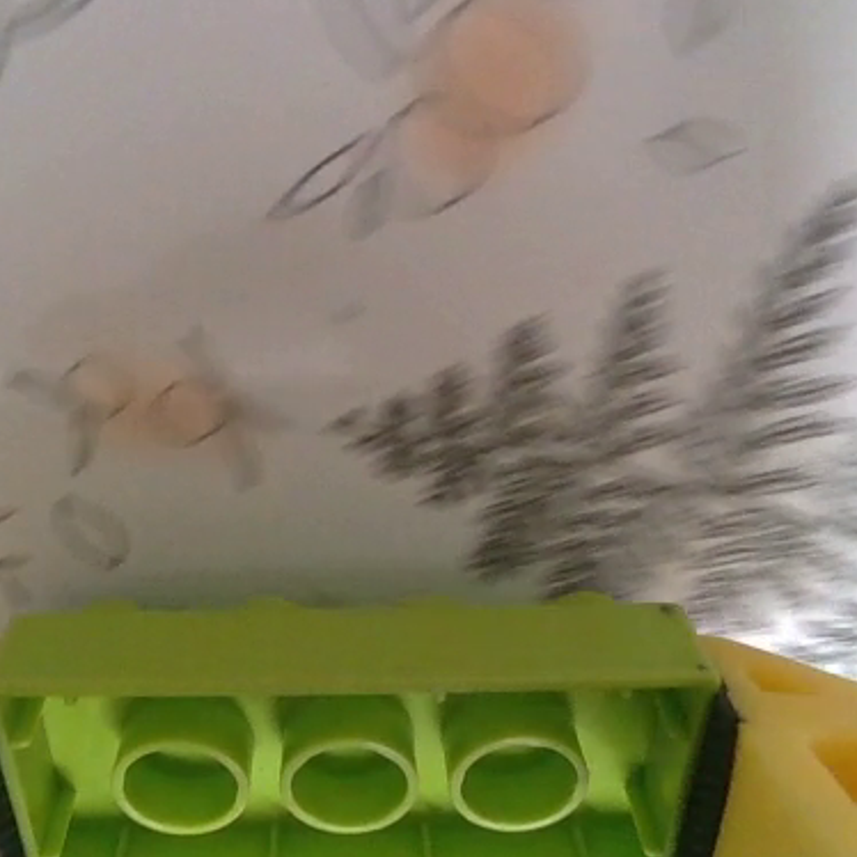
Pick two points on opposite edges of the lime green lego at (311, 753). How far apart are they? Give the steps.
True size ≈ 6.4 cm
Edge pixels: (1, 757), (696, 749)
Size in the image = √((696 - 1)² + (757 - 749)²) = 695 px
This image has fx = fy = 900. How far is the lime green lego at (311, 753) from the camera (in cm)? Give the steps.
Depth = focal length · true size / size in the image = 900 · 6.4 / 695 = 8.3 cm
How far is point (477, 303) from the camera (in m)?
0.09
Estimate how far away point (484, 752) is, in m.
0.08
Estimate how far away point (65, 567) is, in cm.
9.4
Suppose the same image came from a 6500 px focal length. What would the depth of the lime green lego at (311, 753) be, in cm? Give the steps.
Depth = focal length · true size / size in the image = 6500 · 6.4 / 695 = 59.9 cm
